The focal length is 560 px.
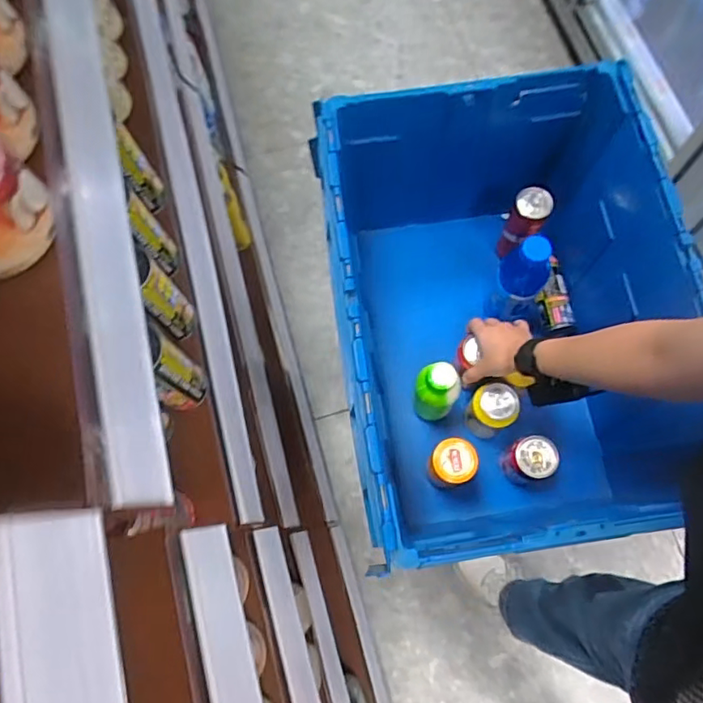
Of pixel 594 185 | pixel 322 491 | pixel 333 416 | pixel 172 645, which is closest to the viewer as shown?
pixel 172 645

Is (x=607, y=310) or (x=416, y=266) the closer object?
(x=607, y=310)

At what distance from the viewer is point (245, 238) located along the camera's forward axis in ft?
4.29

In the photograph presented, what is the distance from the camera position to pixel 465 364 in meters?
0.82

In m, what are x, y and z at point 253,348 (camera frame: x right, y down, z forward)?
(-0.211, -0.006, 1.218)

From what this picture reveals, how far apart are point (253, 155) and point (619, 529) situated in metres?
1.31

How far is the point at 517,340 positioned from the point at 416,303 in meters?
0.28

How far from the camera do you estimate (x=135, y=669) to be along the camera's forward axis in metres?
0.35

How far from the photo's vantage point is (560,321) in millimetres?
865

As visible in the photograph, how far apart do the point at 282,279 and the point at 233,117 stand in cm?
48.1

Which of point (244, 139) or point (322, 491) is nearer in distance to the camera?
point (322, 491)

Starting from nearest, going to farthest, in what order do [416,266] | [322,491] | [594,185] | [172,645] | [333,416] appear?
[172,645]
[594,185]
[416,266]
[322,491]
[333,416]

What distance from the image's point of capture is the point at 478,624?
3.924 feet

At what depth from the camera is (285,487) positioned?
107.1 cm

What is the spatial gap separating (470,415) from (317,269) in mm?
740

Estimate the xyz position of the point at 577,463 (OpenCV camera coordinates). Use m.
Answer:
(0.346, 0.172, 0.850)

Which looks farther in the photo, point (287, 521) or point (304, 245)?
point (304, 245)

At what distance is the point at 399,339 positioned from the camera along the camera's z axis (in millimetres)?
981

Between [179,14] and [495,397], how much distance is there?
44.80 inches

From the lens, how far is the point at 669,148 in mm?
1213

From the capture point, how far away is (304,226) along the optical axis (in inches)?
57.85

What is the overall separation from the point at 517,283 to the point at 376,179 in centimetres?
26.8

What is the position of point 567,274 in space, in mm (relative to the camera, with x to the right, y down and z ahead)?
(340, -120, 880)
